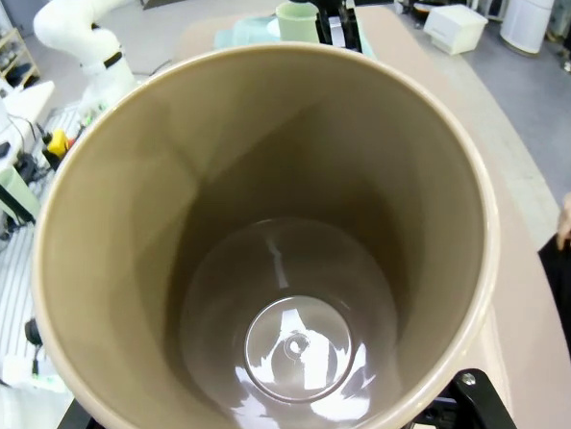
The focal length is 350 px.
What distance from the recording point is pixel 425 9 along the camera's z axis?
2.419 meters

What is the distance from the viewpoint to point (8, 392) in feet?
1.032

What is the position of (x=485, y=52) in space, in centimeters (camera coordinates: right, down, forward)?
(159.9, -130.4, 226.1)

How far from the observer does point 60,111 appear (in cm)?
94.0

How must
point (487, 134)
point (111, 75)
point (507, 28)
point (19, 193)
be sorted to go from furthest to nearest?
1. point (507, 28)
2. point (487, 134)
3. point (111, 75)
4. point (19, 193)

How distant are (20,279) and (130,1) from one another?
13.475 feet

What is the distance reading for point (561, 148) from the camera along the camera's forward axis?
1663mm

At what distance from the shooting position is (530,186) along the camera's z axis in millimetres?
1517

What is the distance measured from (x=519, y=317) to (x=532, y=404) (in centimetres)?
11.5

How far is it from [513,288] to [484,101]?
6.507 ft

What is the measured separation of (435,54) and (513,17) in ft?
2.924

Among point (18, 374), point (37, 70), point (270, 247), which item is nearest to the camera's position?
point (270, 247)

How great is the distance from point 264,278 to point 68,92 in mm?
2999

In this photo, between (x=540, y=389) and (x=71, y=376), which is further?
(x=540, y=389)

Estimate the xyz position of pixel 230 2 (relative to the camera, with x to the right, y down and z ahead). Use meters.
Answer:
(-0.541, -2.089, 2.973)

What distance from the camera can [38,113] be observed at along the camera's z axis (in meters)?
0.878

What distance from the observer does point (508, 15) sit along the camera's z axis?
2144 mm

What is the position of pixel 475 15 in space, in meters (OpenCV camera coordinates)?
(1.405, -1.481, 2.024)

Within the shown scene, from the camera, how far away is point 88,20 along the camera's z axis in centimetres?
61.3

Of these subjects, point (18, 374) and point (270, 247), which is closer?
point (270, 247)

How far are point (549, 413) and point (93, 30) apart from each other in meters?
1.082

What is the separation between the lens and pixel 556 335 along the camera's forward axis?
34.0 cm

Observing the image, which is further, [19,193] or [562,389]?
[19,193]
